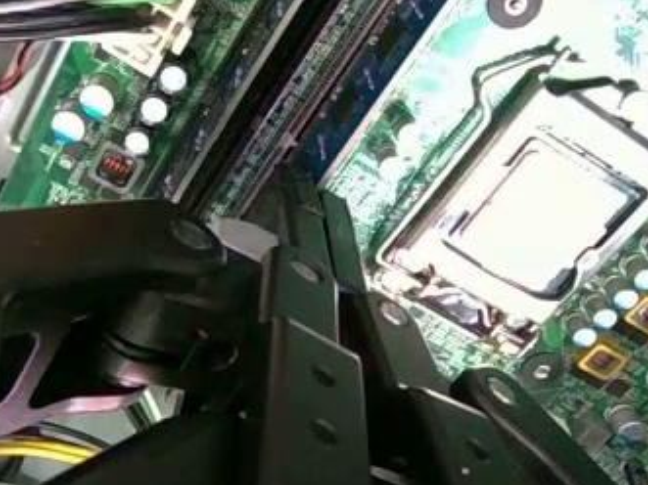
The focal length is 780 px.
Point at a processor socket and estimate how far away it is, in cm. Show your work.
Location: (558, 180)
Endpoints: (428, 306), (616, 118)
Size in pixels = √((616 − 428)² + (306 − 118)²) = 266 px
Physical size ≈ 6.6 cm
Distance = focal length × physical size / size in pixels = 780 × 6.6 / 266 = 19.4 cm
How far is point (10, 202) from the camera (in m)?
0.202
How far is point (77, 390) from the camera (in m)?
0.113
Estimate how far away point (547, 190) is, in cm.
18.8
